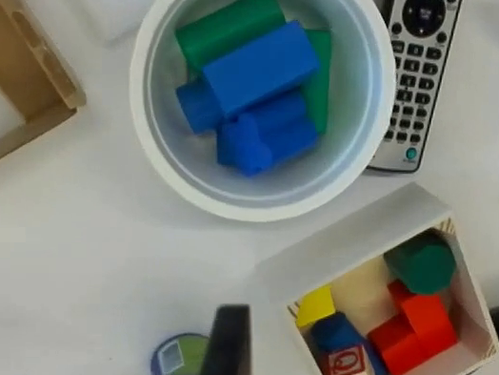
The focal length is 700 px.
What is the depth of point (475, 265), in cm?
57.5
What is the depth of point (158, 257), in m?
0.493
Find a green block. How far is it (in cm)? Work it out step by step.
Pixel: (247, 19)
Edge pixels: (182, 53), (278, 5)
Span in the image = sqrt((278 - 182)^2 + (53 - 5)^2) = 107 px
Actual span ≈ 6.3 cm
Depth = focal length * actual span / span in the image = 700 * 6.3 / 107 = 41.2 cm
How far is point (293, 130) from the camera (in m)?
0.434
